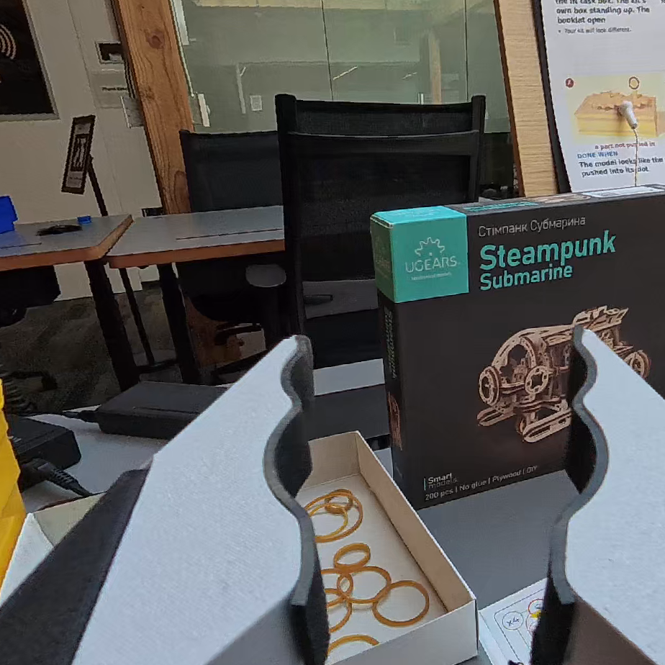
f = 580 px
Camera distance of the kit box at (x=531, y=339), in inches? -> 12.5 inches.
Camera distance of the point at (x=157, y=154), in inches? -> 101.7 inches.
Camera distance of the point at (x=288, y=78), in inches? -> 165.9 inches.
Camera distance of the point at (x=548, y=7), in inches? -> 16.4 inches.
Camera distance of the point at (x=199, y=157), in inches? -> 93.1 inches.
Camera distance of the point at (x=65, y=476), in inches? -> 16.3 inches.
